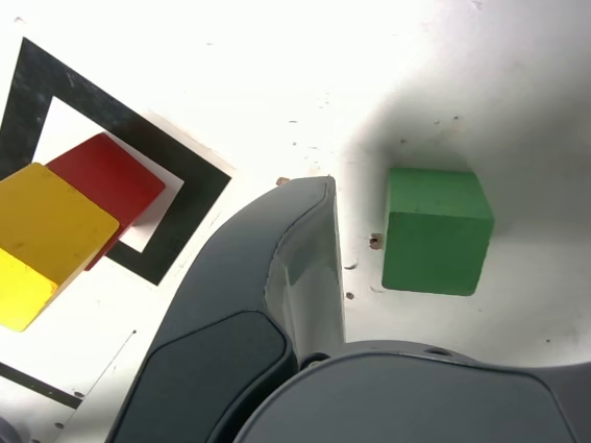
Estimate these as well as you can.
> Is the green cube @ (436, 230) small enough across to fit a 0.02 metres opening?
no
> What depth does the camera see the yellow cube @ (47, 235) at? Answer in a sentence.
The yellow cube @ (47, 235) sits 0.148 metres from the camera.
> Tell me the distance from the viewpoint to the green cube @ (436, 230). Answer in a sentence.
The distance from the camera to the green cube @ (436, 230) is 0.158 metres.
